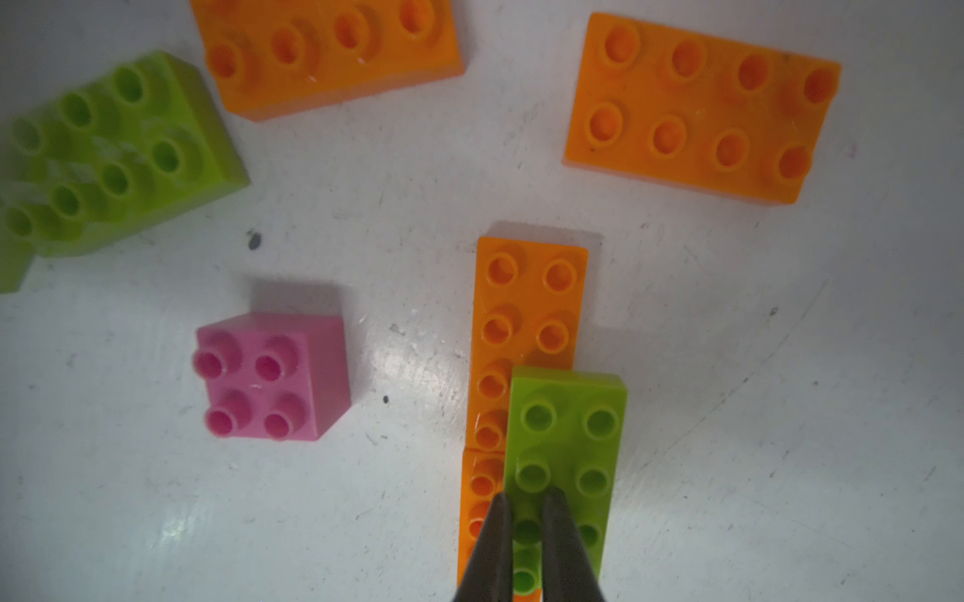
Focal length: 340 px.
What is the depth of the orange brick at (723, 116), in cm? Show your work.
Physical size ~ 6.2 cm
Edge pixels: (578, 87), (818, 135)
Apparent size = sqrt((818 - 578)**2 + (135 - 87)**2) = 245 px
Distance from the camera = focal length * physical size / apparent size = 340 * 6.2 / 245 = 8.6 cm
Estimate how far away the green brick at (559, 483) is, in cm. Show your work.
Physical size ~ 2.8 cm
Edge pixels: (504, 478), (611, 488)
Apparent size = sqrt((611 - 504)**2 + (488 - 478)**2) = 107 px
Distance from the camera = focal length * physical size / apparent size = 340 * 2.8 / 107 = 8.9 cm
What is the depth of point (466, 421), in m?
0.115
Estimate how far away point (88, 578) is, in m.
0.135
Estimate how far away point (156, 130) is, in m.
0.089
